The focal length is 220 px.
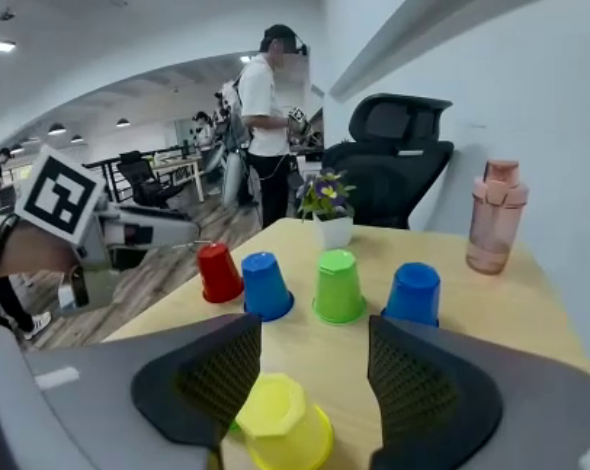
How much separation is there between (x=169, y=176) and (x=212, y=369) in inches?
144.47

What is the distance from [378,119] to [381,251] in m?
0.41

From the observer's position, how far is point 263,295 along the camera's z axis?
280 millimetres

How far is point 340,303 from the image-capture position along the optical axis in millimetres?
260

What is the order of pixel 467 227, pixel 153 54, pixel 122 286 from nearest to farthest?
1. pixel 467 227
2. pixel 122 286
3. pixel 153 54

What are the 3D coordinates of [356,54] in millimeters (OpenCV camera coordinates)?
(395, -1192, 1120)

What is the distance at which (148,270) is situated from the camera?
175.0 cm

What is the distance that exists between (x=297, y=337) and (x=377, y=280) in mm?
155

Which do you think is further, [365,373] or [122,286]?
[122,286]

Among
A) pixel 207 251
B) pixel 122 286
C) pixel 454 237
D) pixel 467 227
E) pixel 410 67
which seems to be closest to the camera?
pixel 207 251

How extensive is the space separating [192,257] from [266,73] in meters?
1.61

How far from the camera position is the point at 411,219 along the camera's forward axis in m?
1.08

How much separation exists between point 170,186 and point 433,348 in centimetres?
328.9

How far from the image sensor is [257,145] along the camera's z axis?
4.056ft

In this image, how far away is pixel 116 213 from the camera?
7.35 inches

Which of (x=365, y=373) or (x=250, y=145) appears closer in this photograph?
(x=365, y=373)

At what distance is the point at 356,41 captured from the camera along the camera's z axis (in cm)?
105.6

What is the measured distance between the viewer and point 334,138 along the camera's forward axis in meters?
2.58

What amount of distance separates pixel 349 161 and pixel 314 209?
0.31 m

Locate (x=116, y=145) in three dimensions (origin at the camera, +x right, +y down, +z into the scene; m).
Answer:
(-4.263, -1.978, 4.156)

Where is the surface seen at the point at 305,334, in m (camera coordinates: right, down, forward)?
(0.012, 0.124, 0.262)

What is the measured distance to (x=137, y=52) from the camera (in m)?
2.08
